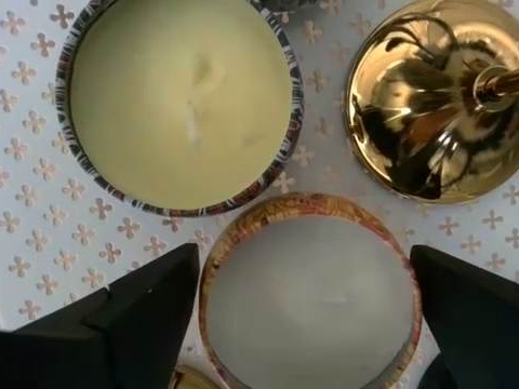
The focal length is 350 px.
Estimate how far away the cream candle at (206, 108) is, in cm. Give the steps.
Real size ≈ 5.9 cm
Endpoints: (56, 108), (302, 108)
Size in pixels = 302 − 56 = 246 px
Distance = focal length × real size ÷ size in pixels = 350 × 5.9 ÷ 246 = 8.4 cm
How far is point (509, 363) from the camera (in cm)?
6.8
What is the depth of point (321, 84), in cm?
11.8
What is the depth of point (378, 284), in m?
0.090
